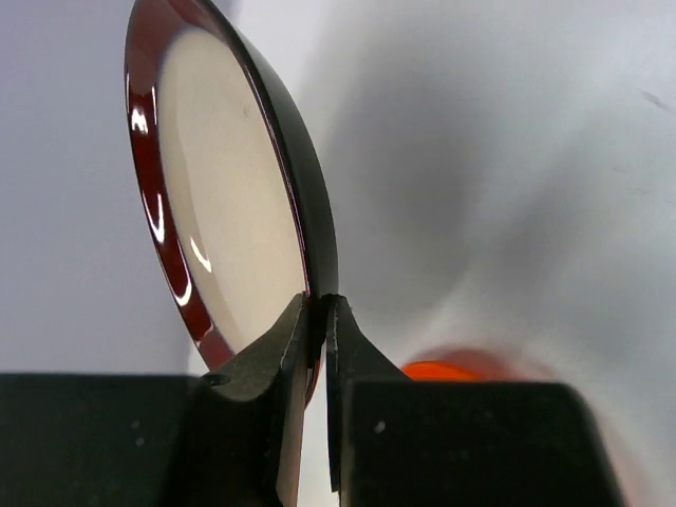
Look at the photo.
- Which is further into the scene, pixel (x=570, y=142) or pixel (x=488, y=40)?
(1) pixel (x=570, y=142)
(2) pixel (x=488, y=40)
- 2
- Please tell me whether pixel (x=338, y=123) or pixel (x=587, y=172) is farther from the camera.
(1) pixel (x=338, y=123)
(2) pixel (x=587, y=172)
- 1
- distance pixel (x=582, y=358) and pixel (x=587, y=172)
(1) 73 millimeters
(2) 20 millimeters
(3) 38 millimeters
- 1
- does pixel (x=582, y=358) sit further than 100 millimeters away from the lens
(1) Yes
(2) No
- 1
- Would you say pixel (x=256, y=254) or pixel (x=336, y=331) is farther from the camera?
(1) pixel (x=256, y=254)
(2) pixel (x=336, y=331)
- 1
